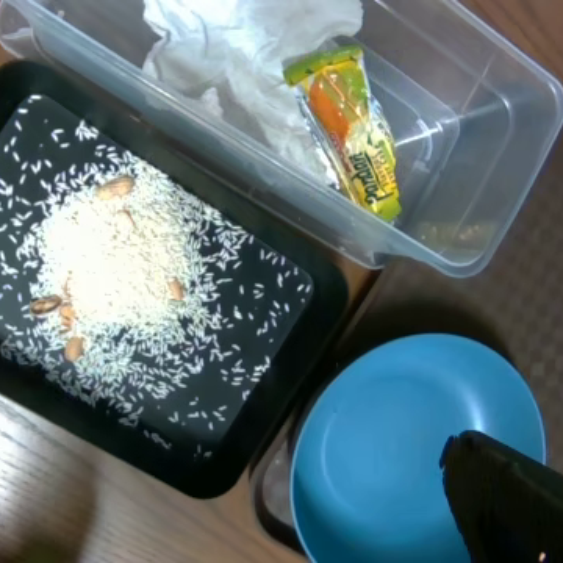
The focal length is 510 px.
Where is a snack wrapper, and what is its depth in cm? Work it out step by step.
Pixel: (327, 78)
Endpoints: (322, 148), (386, 125)
Apparent size = √((386 − 322)² + (148 − 125)²) = 68 px
True size ≈ 4.8 cm
Distance from the camera = focal length × true size ÷ apparent size = 510 × 4.8 ÷ 68 = 36.0 cm
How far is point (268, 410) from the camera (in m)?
0.378
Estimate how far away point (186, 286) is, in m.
0.367
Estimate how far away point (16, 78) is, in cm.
33.3
